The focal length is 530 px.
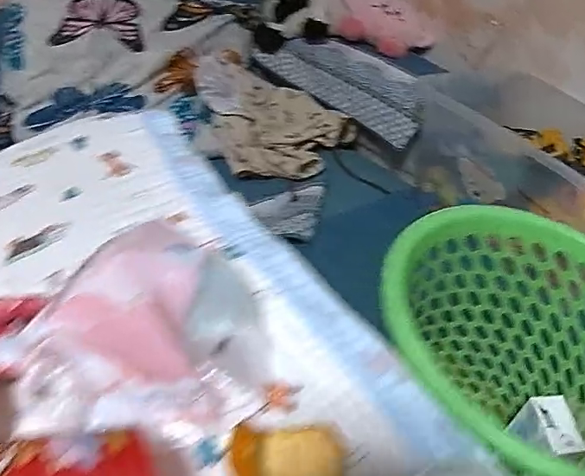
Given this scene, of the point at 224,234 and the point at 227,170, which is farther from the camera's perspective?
the point at 227,170

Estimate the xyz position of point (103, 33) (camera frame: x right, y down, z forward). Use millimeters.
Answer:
(-414, -469, 1068)

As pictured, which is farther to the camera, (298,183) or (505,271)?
(298,183)

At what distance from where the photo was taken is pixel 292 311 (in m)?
0.331

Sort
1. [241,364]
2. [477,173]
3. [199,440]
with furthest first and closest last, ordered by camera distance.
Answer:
[477,173]
[241,364]
[199,440]

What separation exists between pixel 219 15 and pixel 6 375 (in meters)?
1.146

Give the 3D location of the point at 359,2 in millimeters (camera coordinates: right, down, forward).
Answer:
(143, -568, 1173)

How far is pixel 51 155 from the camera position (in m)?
0.500

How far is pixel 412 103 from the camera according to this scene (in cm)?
101.3

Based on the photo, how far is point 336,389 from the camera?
0.284m

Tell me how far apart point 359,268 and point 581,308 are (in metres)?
0.433

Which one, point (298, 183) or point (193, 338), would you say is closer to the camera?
point (193, 338)

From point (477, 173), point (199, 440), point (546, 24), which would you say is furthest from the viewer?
point (546, 24)

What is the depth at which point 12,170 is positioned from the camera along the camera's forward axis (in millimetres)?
478

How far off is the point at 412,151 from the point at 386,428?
2.676 ft

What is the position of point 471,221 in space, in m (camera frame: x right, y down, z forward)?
(0.144, -0.017, 0.418)

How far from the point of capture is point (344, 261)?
85.3 cm

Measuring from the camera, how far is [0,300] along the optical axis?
295 millimetres

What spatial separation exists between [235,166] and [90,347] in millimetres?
828

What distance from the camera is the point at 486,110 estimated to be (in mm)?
1011

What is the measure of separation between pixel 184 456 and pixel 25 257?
0.712 ft

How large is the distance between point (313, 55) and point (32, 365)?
1.114 metres

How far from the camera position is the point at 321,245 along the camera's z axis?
88.2 centimetres
